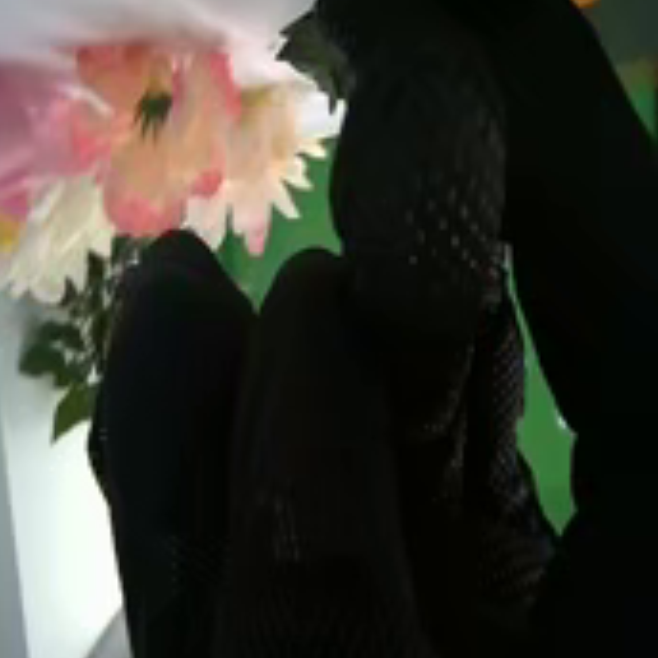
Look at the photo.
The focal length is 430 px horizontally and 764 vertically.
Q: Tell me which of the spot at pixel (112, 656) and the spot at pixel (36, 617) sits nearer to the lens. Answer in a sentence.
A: The nearer one is the spot at pixel (36, 617).
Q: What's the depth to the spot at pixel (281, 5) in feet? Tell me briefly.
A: Maybe 0.4 ft.
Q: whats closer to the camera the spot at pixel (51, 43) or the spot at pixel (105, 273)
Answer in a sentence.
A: The spot at pixel (51, 43) is nearer the lens.
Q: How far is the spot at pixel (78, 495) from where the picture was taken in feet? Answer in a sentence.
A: It's roughly 10.0 ft from the lens.
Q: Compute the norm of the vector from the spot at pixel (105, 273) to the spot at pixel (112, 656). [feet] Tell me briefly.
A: Looks like 5.2 ft.
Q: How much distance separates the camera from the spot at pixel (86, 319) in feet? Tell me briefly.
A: Maybe 9.3 ft.
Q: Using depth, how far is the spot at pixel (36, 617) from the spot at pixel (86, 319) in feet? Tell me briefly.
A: Around 3.4 ft, point to point.
